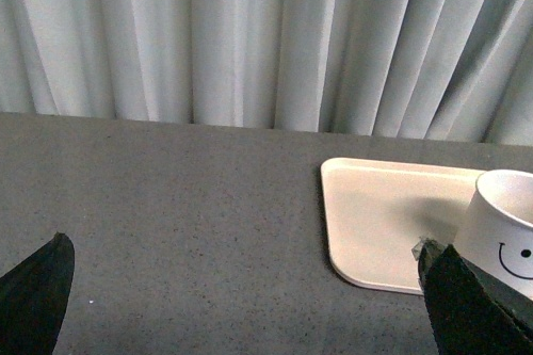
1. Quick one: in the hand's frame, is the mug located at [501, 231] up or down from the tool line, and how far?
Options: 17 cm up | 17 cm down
17 cm down
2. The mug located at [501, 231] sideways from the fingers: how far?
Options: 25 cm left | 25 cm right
25 cm right
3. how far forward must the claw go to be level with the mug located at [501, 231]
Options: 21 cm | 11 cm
21 cm
